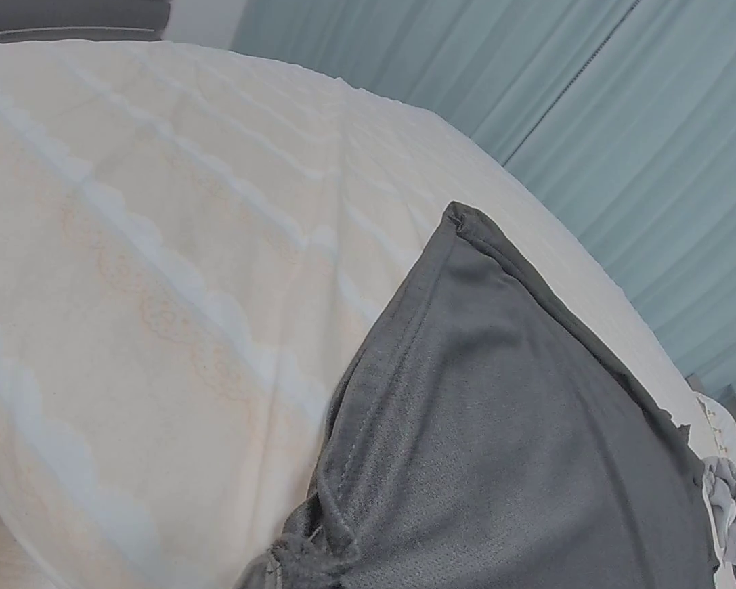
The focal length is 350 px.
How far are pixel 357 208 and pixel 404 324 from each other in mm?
113

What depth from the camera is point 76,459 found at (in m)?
0.072

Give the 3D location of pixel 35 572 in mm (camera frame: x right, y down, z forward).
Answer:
(-400, 321, 213)

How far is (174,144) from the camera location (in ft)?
0.654

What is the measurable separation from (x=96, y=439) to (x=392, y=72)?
1919mm

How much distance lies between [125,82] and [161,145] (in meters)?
0.121

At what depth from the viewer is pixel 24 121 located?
0.146m

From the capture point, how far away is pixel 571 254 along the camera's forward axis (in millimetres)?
781

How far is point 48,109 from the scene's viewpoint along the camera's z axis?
0.164 metres

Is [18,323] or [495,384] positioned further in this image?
[495,384]

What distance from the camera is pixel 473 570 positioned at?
0.114 meters

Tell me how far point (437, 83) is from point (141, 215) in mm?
1735

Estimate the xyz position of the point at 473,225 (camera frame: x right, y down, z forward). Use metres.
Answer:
(0.099, -0.066, 0.339)

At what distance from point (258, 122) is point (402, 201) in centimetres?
14.5

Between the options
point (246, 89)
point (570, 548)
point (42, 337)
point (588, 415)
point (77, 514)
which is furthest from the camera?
point (246, 89)

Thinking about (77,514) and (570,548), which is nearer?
(77,514)

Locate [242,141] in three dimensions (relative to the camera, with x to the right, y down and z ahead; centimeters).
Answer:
(-8.8, -11.8, 25.0)

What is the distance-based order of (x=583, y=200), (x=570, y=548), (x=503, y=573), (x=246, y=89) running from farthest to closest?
(x=583, y=200) → (x=246, y=89) → (x=570, y=548) → (x=503, y=573)

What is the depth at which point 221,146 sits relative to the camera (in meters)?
0.227

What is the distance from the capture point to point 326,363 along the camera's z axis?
0.143m

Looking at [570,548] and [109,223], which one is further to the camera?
[570,548]

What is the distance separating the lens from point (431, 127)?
35.80 inches

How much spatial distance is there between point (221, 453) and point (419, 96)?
71.94 inches
